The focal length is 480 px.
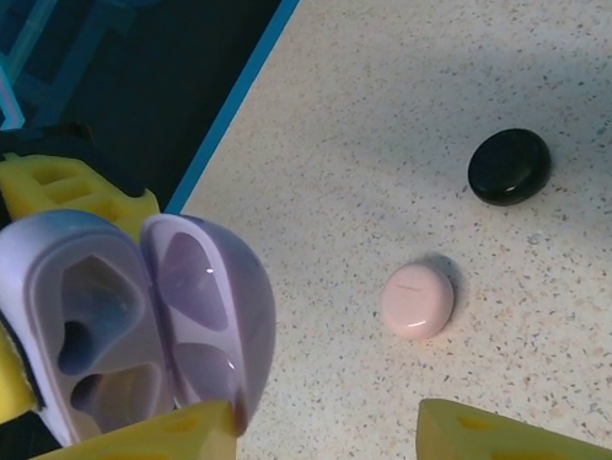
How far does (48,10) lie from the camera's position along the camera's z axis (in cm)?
56.8

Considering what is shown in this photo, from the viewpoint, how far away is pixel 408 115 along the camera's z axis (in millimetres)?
392

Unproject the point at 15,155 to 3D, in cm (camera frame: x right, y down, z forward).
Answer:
(-7.6, -1.9, 12.7)

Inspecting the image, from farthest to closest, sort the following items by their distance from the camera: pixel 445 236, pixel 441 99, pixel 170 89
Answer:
pixel 170 89 > pixel 441 99 > pixel 445 236

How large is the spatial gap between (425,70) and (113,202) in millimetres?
339

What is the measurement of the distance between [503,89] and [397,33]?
0.496 ft

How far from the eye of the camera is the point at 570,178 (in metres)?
0.270

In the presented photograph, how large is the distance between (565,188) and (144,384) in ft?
0.845

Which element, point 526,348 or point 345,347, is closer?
point 526,348

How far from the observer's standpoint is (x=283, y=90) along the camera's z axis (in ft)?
1.863

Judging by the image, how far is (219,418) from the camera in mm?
81

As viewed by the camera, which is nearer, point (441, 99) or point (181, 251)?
point (181, 251)

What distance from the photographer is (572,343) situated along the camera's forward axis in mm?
235

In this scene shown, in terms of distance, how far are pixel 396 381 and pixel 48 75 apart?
54.6 centimetres

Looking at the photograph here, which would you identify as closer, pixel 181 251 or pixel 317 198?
pixel 181 251

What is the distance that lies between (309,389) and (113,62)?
19.32 inches

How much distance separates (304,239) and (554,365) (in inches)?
9.34

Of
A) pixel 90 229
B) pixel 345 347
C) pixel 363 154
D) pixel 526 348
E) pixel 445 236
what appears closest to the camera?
pixel 90 229

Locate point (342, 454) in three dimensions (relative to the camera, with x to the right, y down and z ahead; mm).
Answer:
(24, 146, 308)

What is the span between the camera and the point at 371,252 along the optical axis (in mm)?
361

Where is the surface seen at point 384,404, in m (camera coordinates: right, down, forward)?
(0.050, 0.110, 0.301)

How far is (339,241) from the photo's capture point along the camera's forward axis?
39.2cm

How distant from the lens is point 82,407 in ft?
0.268
